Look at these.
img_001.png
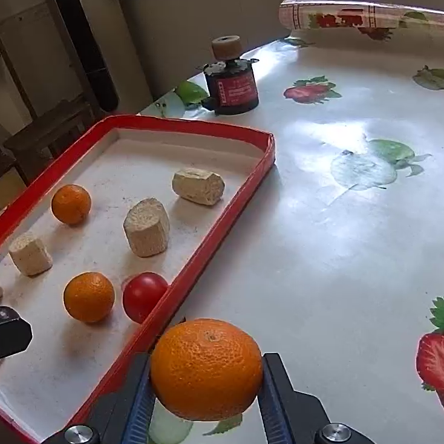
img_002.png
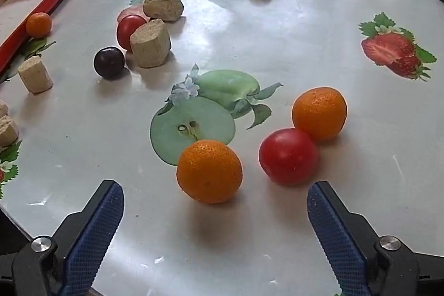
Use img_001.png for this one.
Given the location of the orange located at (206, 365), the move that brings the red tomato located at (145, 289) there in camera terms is 0.04 m right, 0.01 m down and 0.12 m back.
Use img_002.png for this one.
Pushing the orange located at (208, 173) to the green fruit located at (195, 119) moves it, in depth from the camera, farther
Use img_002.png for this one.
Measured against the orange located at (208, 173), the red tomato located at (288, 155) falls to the right in the image.
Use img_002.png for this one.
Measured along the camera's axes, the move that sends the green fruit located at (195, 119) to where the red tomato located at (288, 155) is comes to 0.05 m right, 0.02 m down and 0.06 m back.
